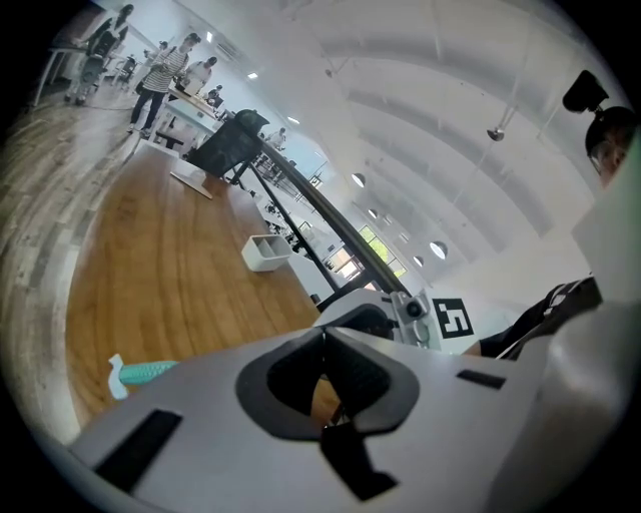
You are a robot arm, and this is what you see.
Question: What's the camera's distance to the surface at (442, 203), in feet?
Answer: Roughly 10.7 ft.

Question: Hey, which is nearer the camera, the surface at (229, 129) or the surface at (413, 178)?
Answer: The surface at (229, 129).

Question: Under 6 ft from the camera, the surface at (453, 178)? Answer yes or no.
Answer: No.

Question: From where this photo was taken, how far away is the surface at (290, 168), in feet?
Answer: Roughly 2.8 ft.

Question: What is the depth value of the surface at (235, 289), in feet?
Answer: Roughly 1.1 ft.

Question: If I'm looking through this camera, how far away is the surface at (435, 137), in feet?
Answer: Roughly 7.0 ft.

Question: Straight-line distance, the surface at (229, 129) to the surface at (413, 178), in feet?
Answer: Roughly 14.6 ft.

